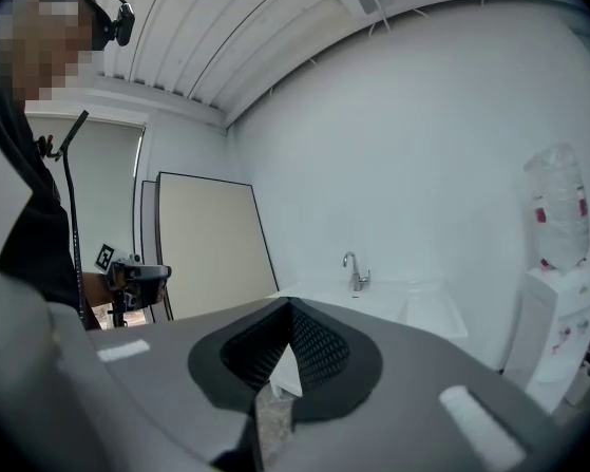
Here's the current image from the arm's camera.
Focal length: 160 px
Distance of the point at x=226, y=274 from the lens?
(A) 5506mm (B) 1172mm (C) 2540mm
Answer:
(B) 1172mm
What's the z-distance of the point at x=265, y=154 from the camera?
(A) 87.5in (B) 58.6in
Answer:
(B) 58.6in
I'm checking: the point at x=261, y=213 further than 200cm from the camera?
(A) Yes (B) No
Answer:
(B) No
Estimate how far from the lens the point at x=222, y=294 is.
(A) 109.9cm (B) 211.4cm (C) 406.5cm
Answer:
(A) 109.9cm
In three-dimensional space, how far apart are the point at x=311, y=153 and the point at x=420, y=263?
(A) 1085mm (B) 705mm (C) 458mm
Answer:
(A) 1085mm
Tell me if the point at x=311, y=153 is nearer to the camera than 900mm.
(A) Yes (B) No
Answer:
(B) No
